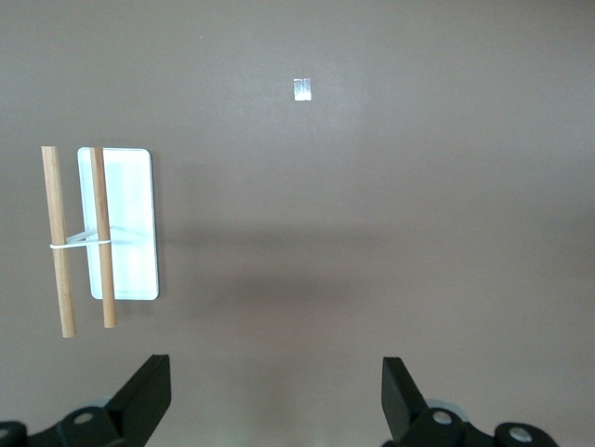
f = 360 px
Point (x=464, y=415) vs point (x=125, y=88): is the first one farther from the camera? yes
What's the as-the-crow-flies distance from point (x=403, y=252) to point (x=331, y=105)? 25.7 cm
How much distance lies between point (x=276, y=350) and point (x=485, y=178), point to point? 44.1 cm
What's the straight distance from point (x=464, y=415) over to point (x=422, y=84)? 57.3 cm
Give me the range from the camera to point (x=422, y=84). 53.3 cm
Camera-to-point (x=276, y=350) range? 61.2 cm
